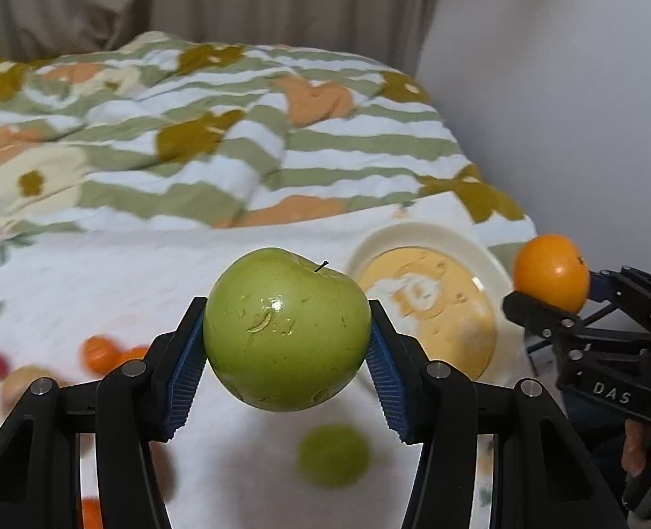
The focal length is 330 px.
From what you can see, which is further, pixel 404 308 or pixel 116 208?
pixel 116 208

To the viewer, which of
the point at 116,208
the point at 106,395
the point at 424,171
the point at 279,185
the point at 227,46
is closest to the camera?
the point at 106,395

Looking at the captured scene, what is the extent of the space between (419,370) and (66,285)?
0.32 meters

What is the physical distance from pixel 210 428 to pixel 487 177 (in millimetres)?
999

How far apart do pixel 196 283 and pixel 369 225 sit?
0.663 ft

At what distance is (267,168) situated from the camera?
612 millimetres

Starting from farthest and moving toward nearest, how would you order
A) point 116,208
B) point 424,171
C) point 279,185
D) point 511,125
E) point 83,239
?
point 511,125 → point 424,171 → point 279,185 → point 116,208 → point 83,239

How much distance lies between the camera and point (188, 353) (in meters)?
0.09

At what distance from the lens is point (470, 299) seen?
329 mm

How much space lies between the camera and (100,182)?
1.760ft

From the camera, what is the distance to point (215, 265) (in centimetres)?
30.3

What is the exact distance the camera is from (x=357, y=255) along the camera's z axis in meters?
0.31

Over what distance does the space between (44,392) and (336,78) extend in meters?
1.02

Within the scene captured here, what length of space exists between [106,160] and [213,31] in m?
0.83

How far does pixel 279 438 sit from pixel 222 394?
58mm

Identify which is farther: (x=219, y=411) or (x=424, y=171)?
(x=424, y=171)

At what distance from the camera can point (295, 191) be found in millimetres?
612

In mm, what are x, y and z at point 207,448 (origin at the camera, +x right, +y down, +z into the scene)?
(-85, 146, 216)

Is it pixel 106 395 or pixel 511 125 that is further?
pixel 511 125

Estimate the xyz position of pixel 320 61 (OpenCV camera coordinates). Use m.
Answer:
(-0.001, -0.684, 0.971)

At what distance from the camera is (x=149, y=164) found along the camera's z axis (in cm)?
58.6

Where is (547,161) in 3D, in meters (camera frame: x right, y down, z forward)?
(0.582, -0.237, 0.683)

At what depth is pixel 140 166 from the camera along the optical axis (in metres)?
0.58
